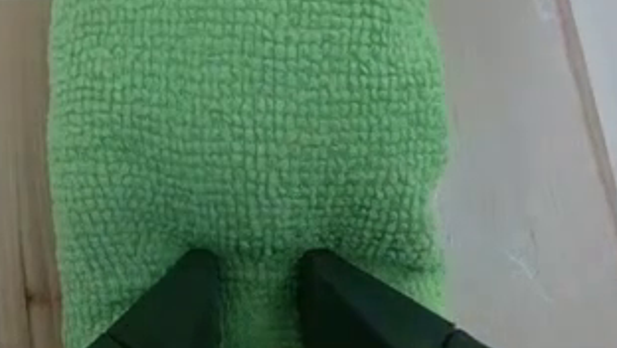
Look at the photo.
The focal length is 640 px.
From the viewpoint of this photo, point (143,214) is 9.4 centimetres away.
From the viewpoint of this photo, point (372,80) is 9.9 centimetres away.
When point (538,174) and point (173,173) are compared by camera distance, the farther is point (538,174).
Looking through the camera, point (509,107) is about 13.5 centimetres away.
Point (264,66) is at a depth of 9.7 centimetres.
